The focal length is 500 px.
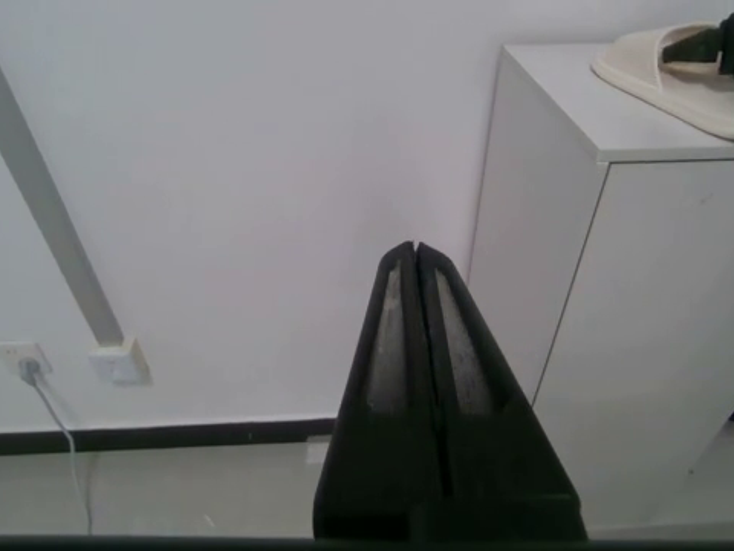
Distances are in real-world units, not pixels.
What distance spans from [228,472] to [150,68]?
0.680m

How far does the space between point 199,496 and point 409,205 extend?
2.063ft

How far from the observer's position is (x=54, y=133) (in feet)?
1.830

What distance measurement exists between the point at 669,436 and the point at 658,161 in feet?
1.214

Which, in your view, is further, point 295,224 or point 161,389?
point 161,389

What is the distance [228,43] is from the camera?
50.8cm

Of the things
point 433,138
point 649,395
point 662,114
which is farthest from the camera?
point 433,138

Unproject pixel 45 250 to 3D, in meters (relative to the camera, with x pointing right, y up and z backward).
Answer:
(-0.416, 0.032, -0.651)

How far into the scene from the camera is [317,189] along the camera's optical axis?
2.014ft

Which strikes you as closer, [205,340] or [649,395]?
[649,395]

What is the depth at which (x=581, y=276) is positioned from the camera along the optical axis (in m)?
0.370

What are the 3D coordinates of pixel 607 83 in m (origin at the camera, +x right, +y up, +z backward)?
(0.201, 0.160, -0.415)

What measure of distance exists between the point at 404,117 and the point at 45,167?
0.416m

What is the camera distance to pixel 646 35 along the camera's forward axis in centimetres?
39.6

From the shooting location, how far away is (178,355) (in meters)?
0.785

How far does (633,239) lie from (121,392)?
79.9 centimetres

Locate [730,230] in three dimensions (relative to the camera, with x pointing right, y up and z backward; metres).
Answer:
(0.259, 0.032, -0.353)

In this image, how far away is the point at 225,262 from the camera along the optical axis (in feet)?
2.214

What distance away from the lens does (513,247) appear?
20.07 inches

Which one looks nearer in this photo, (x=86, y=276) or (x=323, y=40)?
(x=323, y=40)

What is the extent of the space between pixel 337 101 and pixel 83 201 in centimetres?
33.2

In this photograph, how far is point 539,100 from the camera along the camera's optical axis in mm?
420

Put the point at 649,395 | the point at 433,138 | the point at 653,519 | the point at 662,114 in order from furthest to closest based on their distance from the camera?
the point at 653,519, the point at 433,138, the point at 649,395, the point at 662,114
